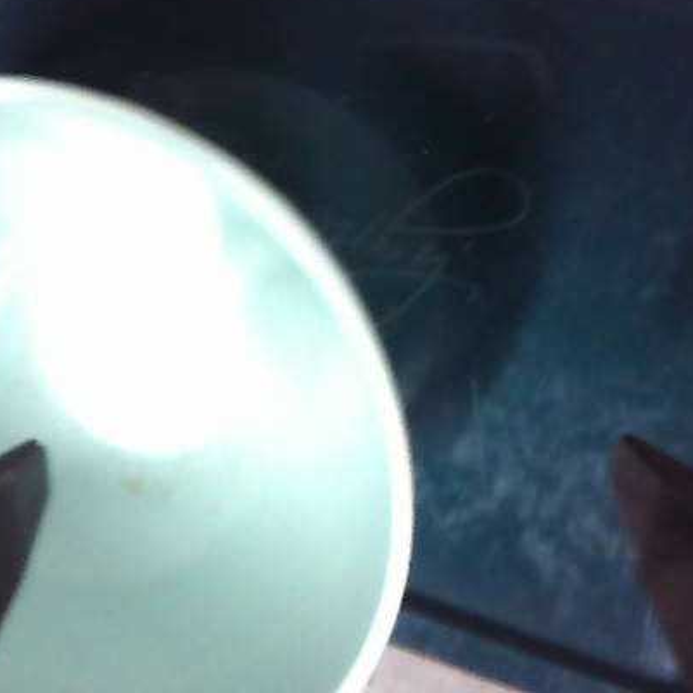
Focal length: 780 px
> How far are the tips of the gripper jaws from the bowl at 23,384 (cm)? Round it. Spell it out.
nine centimetres
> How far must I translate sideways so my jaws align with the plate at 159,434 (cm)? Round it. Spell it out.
left by four centimetres
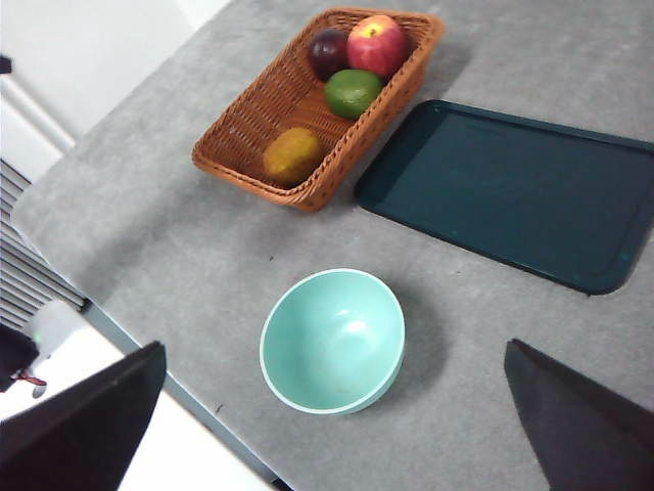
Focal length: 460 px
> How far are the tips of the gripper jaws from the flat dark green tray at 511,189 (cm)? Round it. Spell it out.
thirty-seven centimetres
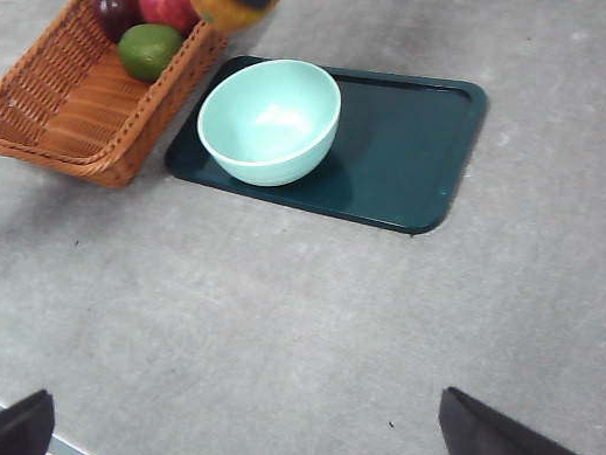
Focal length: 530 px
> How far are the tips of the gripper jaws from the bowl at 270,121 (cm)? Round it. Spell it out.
forty-one centimetres
